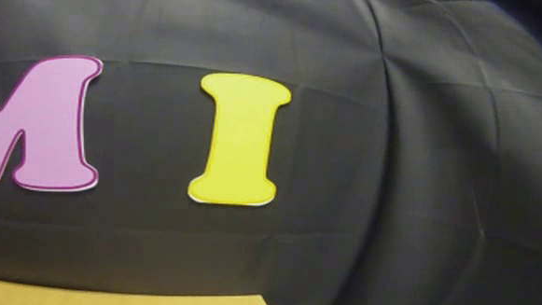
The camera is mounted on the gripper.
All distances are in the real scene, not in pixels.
range pixel (x=250, y=124) to pixel (x=27, y=77): 391mm
pixel (x=285, y=236) observed depth: 556mm
pixel (x=215, y=249) depth (from camera): 500mm
closest between pixel (x=27, y=77) and pixel (x=304, y=124): Pixel (x=27, y=77)
